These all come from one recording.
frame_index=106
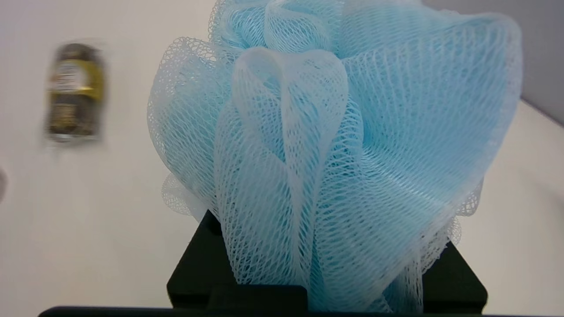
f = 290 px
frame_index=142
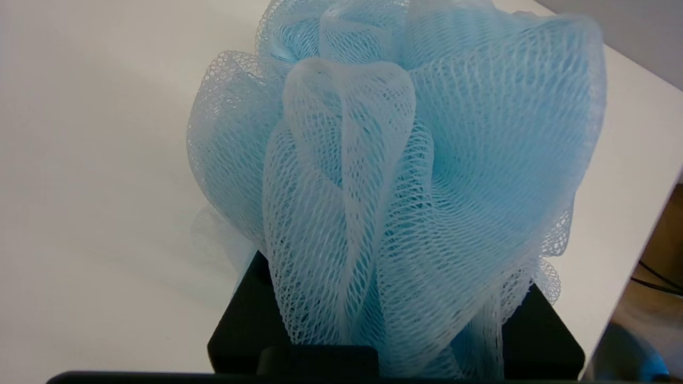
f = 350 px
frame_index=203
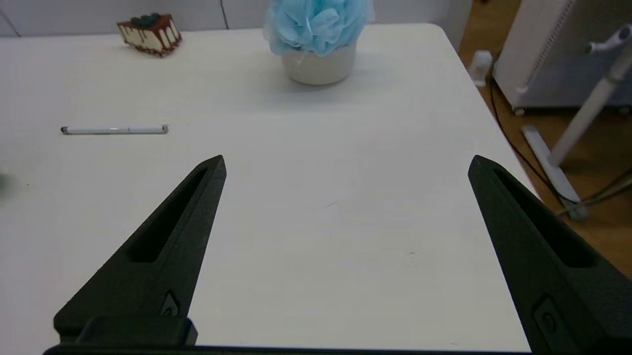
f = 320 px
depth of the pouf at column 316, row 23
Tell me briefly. I'd say 36.9 cm.
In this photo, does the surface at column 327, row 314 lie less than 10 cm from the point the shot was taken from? No.
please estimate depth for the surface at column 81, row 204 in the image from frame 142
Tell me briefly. It's roughly 21.4 cm from the lens.
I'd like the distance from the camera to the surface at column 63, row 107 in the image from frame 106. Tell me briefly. Its depth is about 25.3 cm.
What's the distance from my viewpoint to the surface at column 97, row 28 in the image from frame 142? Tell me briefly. Roughly 21.5 cm from the viewpoint.
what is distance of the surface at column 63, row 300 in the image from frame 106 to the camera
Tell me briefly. It's roughly 20.6 cm from the lens.
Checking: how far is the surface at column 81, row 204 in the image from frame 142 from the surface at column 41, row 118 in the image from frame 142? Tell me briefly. approx 5.7 cm
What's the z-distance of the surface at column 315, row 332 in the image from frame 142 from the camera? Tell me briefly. Looks like 7.6 cm.
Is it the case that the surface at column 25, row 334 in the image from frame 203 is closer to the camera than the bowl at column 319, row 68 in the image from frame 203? Yes.
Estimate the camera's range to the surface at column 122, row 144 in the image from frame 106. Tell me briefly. 26.8 cm from the camera.
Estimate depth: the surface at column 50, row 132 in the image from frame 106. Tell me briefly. The depth is 25.0 cm.
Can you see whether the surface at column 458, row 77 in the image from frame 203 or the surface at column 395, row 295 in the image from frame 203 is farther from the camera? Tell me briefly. The surface at column 458, row 77 in the image from frame 203.
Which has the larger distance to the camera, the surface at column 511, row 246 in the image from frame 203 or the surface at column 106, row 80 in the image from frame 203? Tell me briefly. the surface at column 106, row 80 in the image from frame 203
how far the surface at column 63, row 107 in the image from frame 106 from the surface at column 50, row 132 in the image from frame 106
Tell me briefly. They're about 2.5 cm apart.
